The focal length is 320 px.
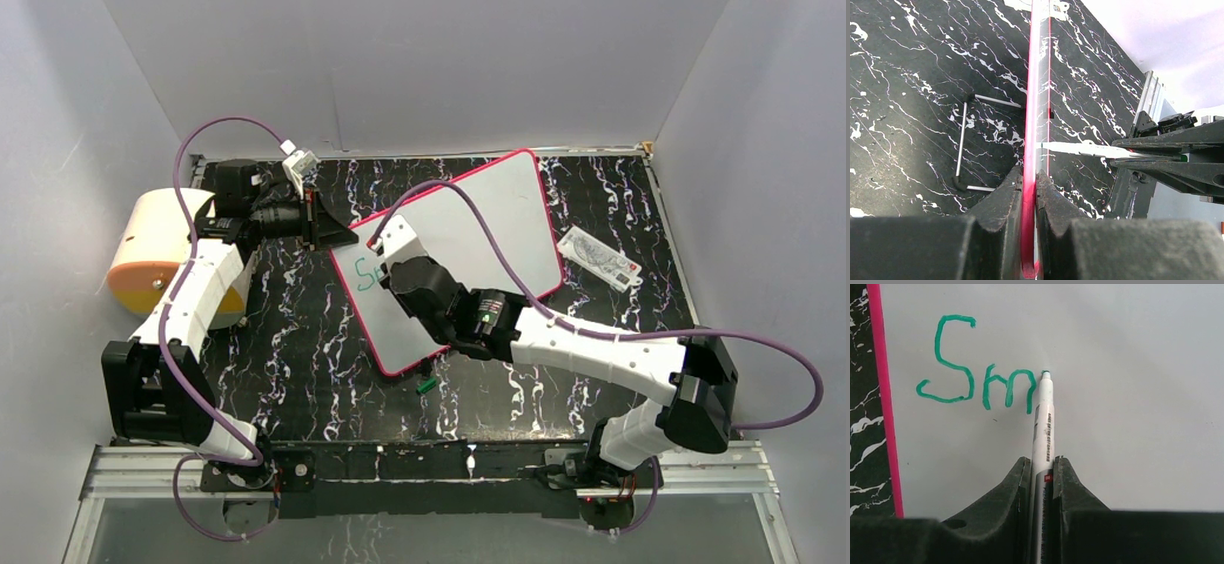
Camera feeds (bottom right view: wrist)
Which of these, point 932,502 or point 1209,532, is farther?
point 932,502

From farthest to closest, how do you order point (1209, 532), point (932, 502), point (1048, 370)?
point (932, 502), point (1048, 370), point (1209, 532)

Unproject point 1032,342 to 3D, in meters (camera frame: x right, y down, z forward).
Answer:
(-0.002, -0.045, 0.180)

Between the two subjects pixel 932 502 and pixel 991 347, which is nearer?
pixel 991 347

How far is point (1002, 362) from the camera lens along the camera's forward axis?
18.8 cm

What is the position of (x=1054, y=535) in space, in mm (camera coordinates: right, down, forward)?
(6, 36, 104)

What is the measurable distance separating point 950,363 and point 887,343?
34mm

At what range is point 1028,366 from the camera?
7.47 inches

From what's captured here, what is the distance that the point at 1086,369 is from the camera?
0.628ft

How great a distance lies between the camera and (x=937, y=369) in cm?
19.0

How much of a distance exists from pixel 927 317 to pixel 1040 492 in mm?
111

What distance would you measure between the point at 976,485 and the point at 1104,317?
15.5cm

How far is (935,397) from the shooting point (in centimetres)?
20.2

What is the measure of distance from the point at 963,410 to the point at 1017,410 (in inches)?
1.33

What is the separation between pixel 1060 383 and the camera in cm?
19.7

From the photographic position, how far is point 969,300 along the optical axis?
16.6 cm

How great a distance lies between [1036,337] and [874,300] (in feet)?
0.270

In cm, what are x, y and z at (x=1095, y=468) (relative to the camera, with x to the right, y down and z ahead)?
(4.5, 3.3, 24.4)

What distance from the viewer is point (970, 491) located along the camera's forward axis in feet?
0.832

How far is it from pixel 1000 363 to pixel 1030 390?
0.025 metres

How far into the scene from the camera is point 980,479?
0.809 ft

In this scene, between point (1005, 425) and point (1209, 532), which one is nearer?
point (1209, 532)

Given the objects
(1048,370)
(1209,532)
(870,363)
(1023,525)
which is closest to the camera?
(1209,532)
